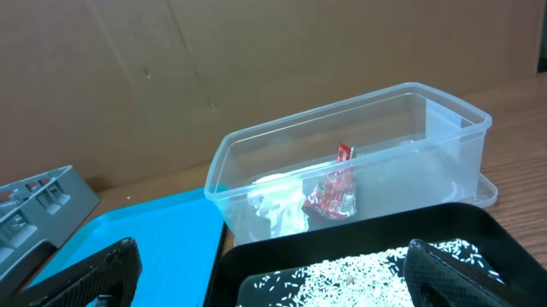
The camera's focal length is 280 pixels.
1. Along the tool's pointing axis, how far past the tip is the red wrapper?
Roughly 18.7 cm ahead of the tips.
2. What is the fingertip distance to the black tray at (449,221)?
Around 25.9 cm to the black tray.
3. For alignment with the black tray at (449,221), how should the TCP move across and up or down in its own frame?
Move the gripper 17.9 cm to the right and 10.8 cm down.
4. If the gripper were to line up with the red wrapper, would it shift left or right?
I'd say right.
